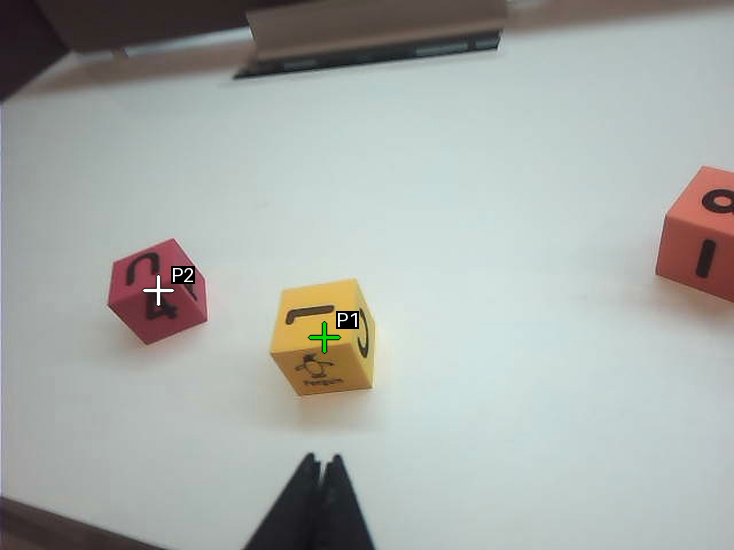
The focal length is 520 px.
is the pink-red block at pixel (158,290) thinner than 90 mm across yes
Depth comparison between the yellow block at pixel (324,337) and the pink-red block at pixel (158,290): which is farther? the pink-red block
